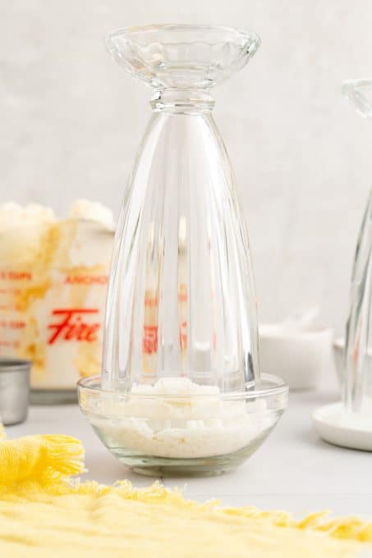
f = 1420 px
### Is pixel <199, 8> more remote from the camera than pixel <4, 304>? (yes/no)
Yes.

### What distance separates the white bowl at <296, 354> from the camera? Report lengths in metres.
0.851

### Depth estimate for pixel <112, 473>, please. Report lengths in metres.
0.610

